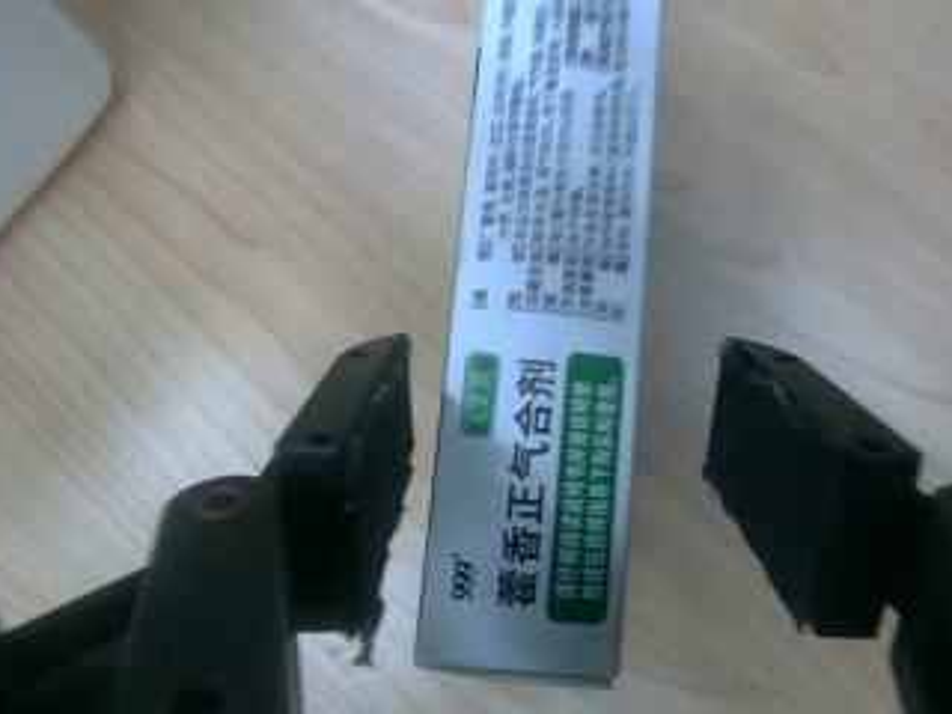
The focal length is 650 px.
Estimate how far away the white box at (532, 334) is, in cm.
9.0
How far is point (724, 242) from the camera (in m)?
0.188
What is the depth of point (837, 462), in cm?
7.1
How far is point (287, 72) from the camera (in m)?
0.196
